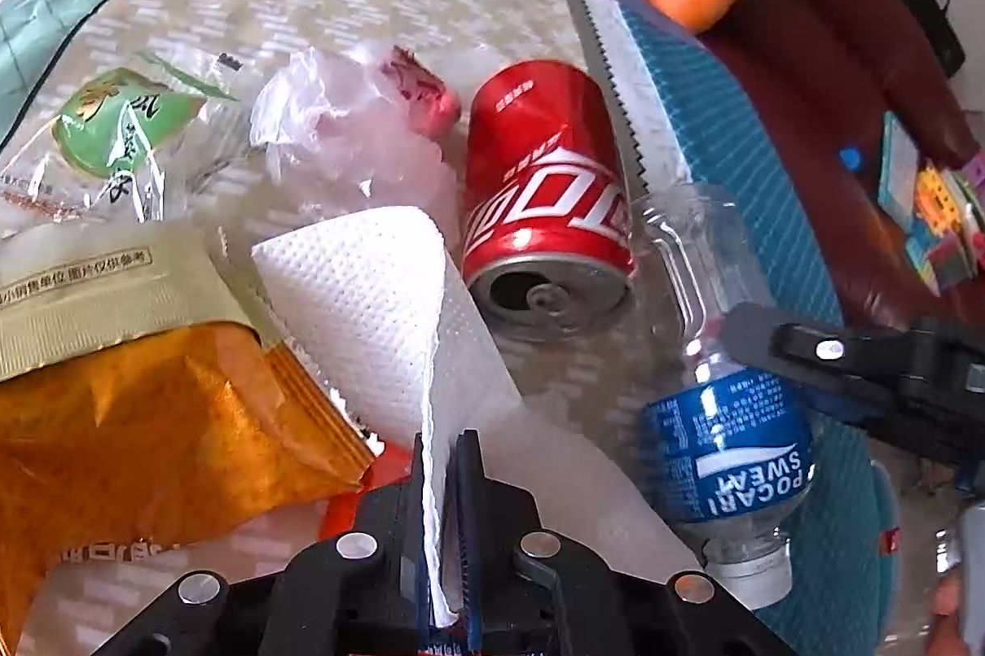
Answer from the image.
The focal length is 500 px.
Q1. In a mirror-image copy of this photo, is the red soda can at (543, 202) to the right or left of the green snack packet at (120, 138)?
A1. left

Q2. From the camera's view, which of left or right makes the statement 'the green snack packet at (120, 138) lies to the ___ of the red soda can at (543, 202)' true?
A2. left

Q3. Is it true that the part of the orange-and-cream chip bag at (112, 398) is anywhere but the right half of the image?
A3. yes

